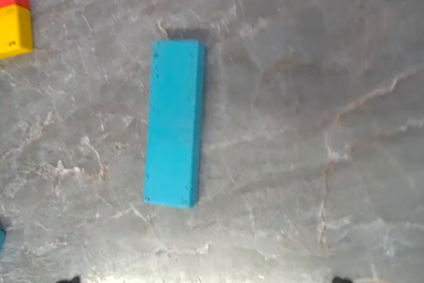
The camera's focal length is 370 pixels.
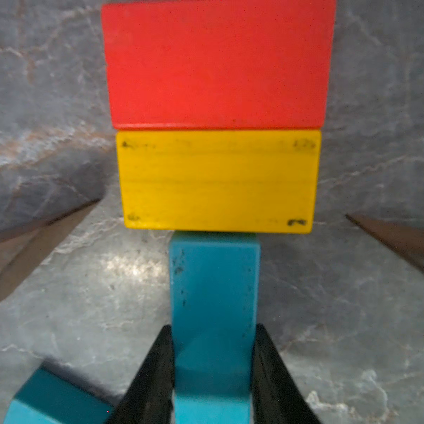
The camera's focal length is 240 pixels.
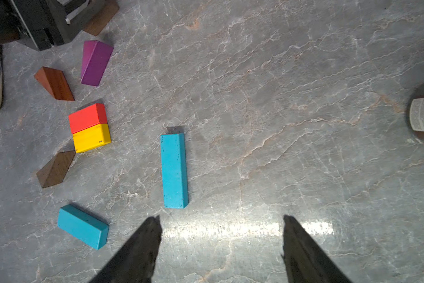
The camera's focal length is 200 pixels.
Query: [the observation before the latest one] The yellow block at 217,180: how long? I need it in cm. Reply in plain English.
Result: I make the yellow block at 217,180 about 5.8 cm.
